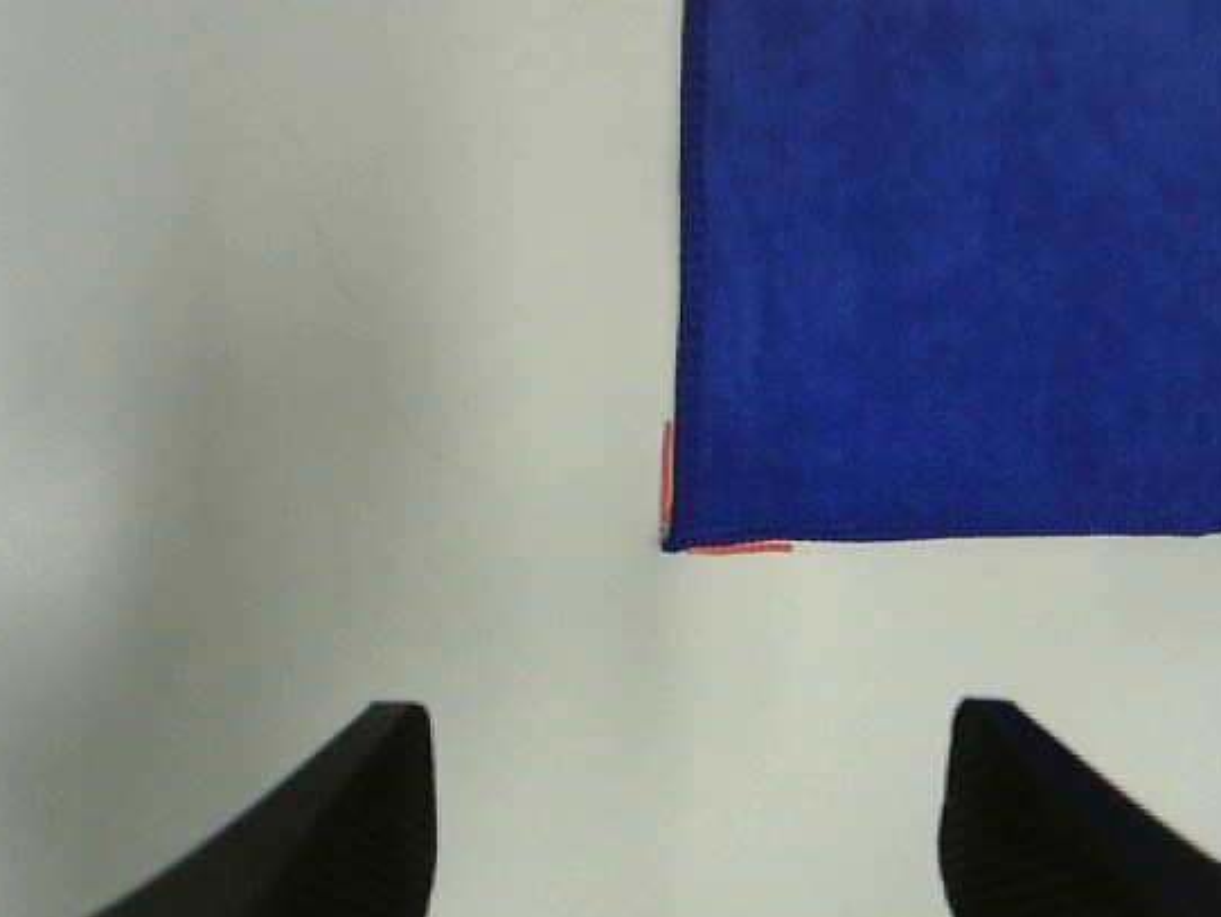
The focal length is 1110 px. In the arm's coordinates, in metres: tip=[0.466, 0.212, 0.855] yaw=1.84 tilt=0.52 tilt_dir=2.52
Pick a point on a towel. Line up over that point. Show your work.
Towel: pixel (1055, 248)
Going straight down, the gripper lands at: (437, 611)
Offset right in the picture ≈ 0.168 m
Offset up in the picture ≈ 0.092 m
Picture right, in the arm's axes = (cos(yaw), sin(yaw)) = (cos(1.84), sin(1.84)) = (-0.266, 0.964)
Picture up, in the arm's axes = (-sin(yaw), cos(yaw)) = (-0.964, -0.266)
Move = offset right × picture right + offset up × picture up = 0.168 × (-0.266, 0.964) + 0.092 × (-0.964, -0.266) = (-0.133, 0.137) m
New position = tip + move = (0.466, 0.212) + (-0.133, 0.137) = (0.333, 0.349) m
Distance to move = √((-0.133)² + 0.137²) = 0.191 m
Lined up before the move (within 0.02 m)? 0.191 ≥ 0.02, so no
